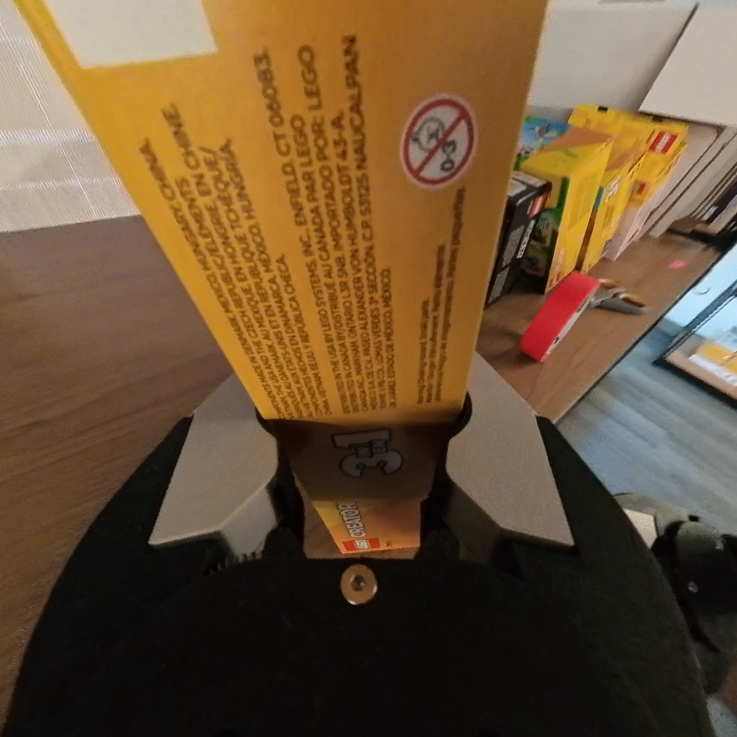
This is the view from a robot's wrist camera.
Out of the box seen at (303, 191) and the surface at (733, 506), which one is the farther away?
The surface at (733, 506).
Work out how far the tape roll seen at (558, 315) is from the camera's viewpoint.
28.7 cm.
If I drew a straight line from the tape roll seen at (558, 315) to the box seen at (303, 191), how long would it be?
30.4 cm.
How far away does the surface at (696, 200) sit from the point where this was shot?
60.6 cm.
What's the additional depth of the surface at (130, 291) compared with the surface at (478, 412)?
26.0 cm.
